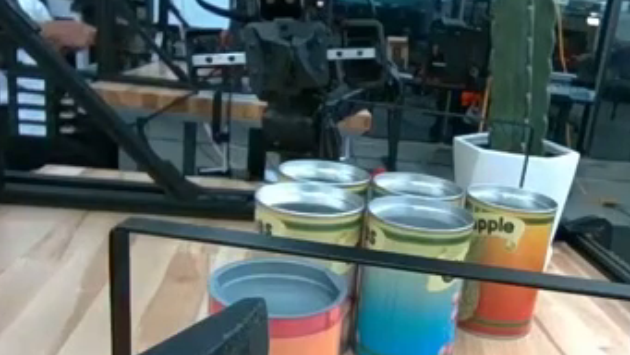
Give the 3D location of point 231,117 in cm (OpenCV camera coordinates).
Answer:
(-22.0, -16.2, 174.1)

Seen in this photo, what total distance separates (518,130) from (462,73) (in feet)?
12.34

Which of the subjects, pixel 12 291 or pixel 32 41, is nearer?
pixel 12 291

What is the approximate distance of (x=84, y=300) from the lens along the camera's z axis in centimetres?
51.7

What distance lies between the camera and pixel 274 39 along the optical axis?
550mm

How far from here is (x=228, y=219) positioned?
2.452 feet

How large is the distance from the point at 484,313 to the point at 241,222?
0.36m

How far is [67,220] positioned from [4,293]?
185mm

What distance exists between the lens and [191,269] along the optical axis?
1.951 feet

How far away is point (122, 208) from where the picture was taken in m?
0.74

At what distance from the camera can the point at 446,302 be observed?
358mm

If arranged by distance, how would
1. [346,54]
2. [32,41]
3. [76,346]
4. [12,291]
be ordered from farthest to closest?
[32,41] > [346,54] > [12,291] > [76,346]

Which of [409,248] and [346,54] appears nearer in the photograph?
[409,248]

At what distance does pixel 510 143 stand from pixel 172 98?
50.01 inches

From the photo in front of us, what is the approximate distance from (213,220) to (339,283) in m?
0.49

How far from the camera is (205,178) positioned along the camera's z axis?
2.922 ft

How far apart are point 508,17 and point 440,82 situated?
12.334 feet

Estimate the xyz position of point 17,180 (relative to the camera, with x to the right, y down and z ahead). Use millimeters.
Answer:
(-345, 6, 771)

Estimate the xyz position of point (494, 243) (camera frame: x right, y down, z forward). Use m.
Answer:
(0.126, 0.046, 0.410)

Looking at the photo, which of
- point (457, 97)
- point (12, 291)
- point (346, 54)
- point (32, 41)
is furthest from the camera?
point (457, 97)

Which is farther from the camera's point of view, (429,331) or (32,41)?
(32,41)

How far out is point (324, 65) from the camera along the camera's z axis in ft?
1.88

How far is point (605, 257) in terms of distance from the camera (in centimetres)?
67.3
